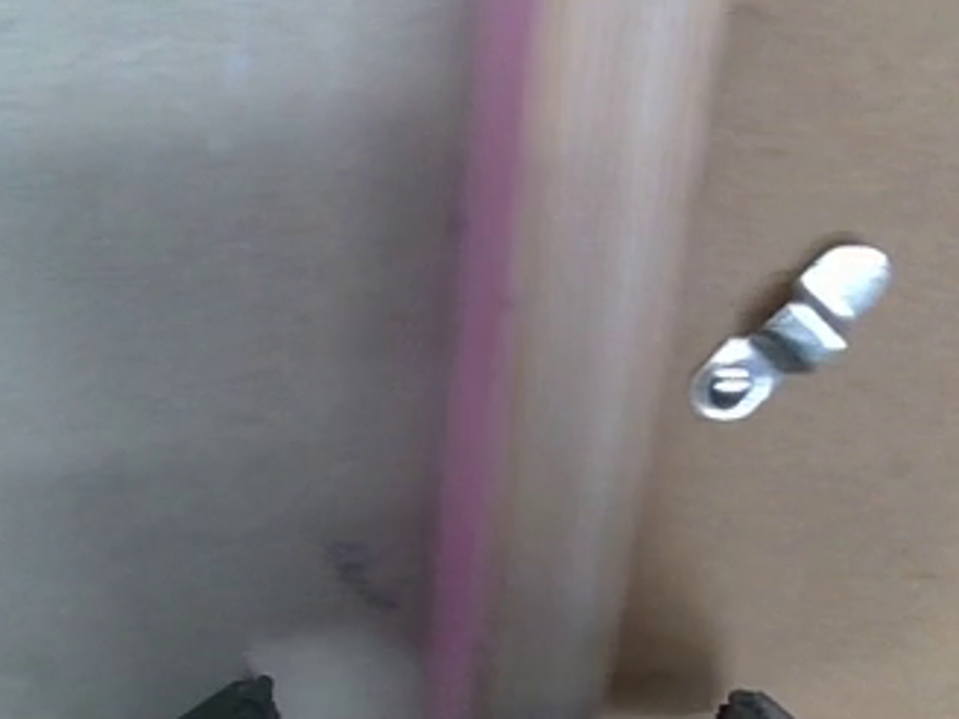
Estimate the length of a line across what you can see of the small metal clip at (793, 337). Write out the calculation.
Physical size ≈ 2.7 cm
Edges: (707, 416), (885, 255)
Size in pixels = √((885 − 707)² + (416 − 255)²) = 240 px
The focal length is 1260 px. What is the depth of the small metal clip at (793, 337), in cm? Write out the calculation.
Depth = focal length × physical size ÷ size in pixels = 1260 × 2.7 ÷ 240 = 14.2 cm
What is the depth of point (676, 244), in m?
0.131
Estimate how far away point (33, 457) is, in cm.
12.4
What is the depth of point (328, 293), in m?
0.124
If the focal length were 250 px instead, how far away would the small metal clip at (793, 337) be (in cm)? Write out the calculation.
Depth = focal length × physical size ÷ size in pixels = 250 × 2.7 ÷ 240 = 2.8 cm
